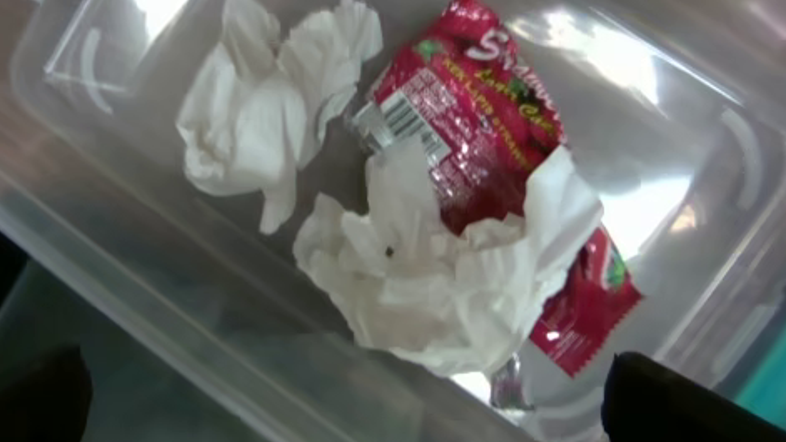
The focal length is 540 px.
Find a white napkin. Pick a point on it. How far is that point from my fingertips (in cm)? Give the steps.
Where the fingertips would meet: pixel (343, 373), depth ≈ 9.5 cm
White napkin: pixel (438, 294), depth ≈ 18.1 cm
Ahead = object depth - fingertip depth = 18.1 - 9.5 = 8.6 cm
Right of the fingertips ≈ 3.1 cm
Down from the fingertips ≈ 0.4 cm
Straight-line distance = √(ahead² + right² + down²) = √(8.6² + 3.1² + 0.4²) = 9.2 cm
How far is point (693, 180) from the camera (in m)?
0.216
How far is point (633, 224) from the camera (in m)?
0.219
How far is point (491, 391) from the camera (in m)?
0.223
